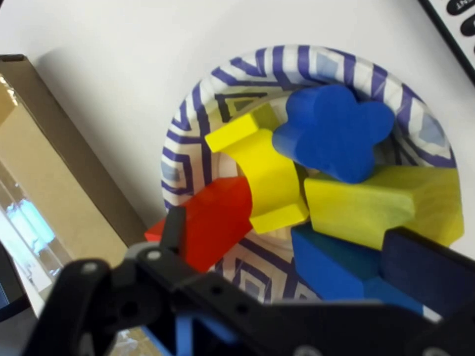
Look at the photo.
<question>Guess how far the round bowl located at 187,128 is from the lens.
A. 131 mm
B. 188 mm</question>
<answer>B.</answer>
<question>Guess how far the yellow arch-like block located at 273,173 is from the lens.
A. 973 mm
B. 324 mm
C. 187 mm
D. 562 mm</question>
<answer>C.</answer>
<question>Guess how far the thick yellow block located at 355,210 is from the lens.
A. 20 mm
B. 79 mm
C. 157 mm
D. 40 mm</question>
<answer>C.</answer>
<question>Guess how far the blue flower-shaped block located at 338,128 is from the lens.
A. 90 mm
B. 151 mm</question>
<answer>B.</answer>
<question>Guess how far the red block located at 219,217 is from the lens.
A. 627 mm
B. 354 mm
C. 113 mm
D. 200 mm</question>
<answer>D.</answer>
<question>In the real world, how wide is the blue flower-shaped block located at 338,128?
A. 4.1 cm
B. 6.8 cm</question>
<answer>A.</answer>
